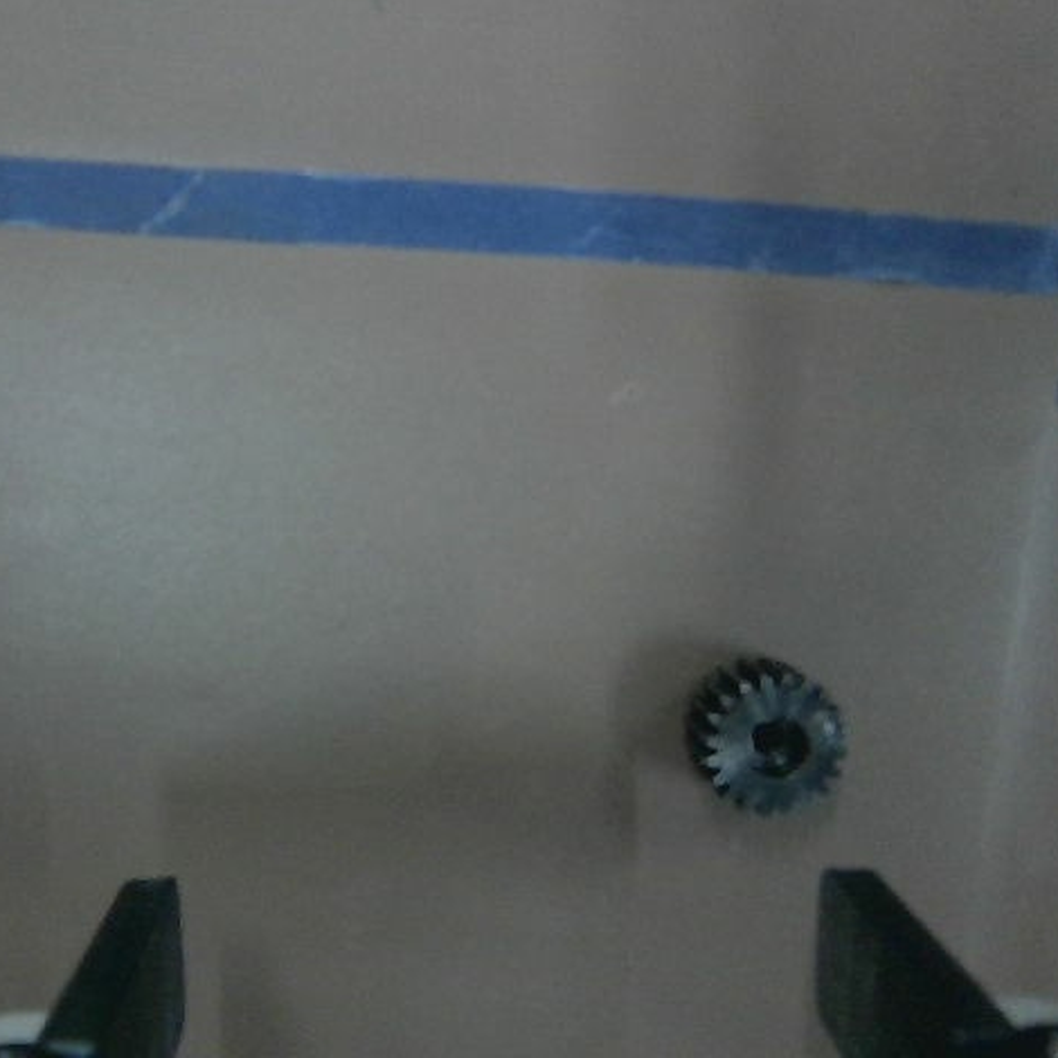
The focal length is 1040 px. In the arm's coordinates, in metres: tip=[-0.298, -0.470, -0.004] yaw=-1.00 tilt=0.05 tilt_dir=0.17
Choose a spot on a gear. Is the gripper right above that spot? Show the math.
Gear: at (761, 725)
Spot straight below the gripper: (488, 879)
Offset right in the picture ~ 0.041 m
Offset up in the picture ~ 0.026 m
Picture right, in the arm's axes = (cos(yaw), sin(yaw)) = (cos(-1.00), sin(-1.00)) = (0.540, -0.841)
Picture up, in the arm's axes = (-sin(yaw), cos(yaw)) = (0.841, 0.540)
Move = offset right * picture right + offset up * picture up = 0.041 * (0.540, -0.841) + 0.026 * (0.841, 0.540) = (0.044, -0.020) m
New position = tip + move = (-0.298, -0.470) + (0.044, -0.020) = (-0.254, -0.490) m
Distance to move = sqrt(0.044**2 + (-0.020)**2) = 0.048 m
Lined up (within 0.02 m)? 0.048 >= 0.02, so no
